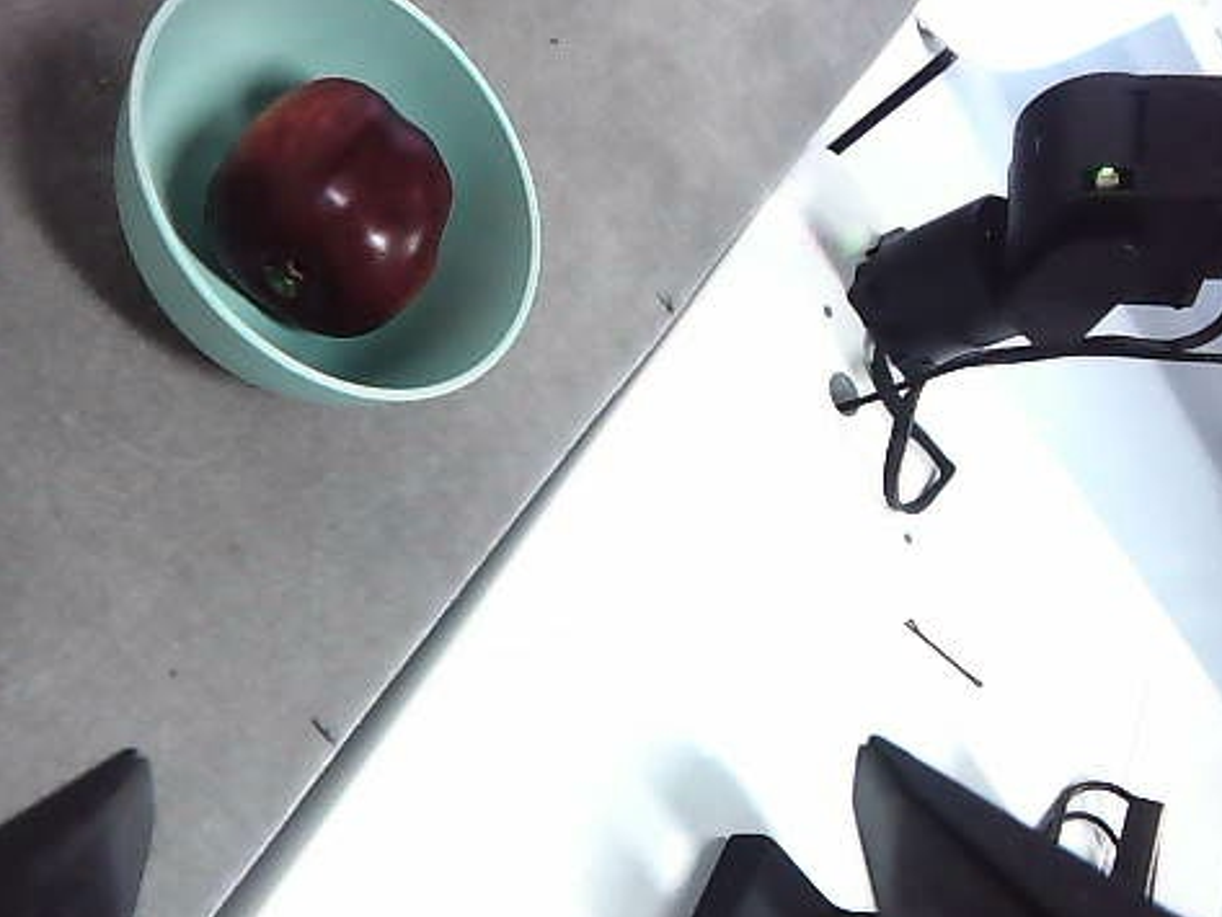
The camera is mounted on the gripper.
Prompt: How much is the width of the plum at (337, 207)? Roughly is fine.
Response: Around 6 centimetres across.

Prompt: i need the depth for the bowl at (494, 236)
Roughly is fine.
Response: 35 centimetres, roughly.

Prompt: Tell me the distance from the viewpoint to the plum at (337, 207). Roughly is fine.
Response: Looks like 31 centimetres.

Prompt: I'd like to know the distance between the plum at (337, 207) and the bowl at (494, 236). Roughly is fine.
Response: roughly 6 centimetres

